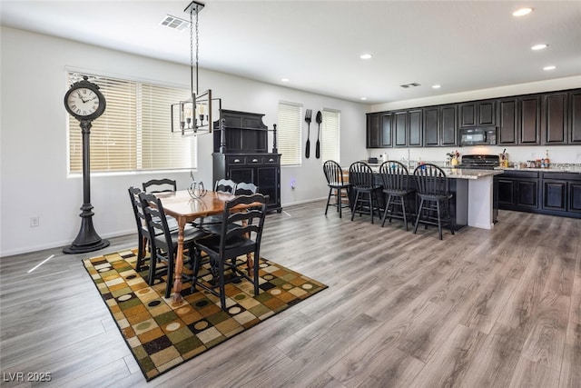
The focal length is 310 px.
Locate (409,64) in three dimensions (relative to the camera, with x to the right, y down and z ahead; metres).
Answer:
(1.94, -2.11, 5.07)

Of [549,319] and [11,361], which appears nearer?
[11,361]

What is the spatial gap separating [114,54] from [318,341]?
463 cm

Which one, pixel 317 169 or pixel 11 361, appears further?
pixel 317 169

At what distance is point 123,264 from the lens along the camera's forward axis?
133 inches

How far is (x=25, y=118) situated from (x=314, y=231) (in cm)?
401

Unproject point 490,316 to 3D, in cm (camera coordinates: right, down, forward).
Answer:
(147, 90, 229)

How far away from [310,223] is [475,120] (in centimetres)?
468

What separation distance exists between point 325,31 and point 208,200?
8.02 feet

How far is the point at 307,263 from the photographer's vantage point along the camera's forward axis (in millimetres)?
3445

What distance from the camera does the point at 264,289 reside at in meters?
2.76

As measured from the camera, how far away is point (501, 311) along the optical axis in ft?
7.76

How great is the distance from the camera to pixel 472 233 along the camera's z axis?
4551 mm

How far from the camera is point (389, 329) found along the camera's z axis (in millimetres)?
2135

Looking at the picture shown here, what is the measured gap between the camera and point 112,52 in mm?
4395

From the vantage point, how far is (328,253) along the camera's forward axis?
373cm

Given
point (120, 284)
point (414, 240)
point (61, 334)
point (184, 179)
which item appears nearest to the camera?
point (61, 334)

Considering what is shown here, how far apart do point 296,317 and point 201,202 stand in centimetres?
143

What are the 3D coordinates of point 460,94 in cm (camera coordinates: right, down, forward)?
(402, -236, 737)

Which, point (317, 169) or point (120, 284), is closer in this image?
point (120, 284)

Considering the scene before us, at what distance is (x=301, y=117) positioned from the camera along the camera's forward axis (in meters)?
7.26

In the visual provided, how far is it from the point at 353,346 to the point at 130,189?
2521 mm

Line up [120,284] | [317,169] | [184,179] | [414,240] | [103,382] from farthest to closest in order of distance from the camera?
1. [317,169]
2. [184,179]
3. [414,240]
4. [120,284]
5. [103,382]
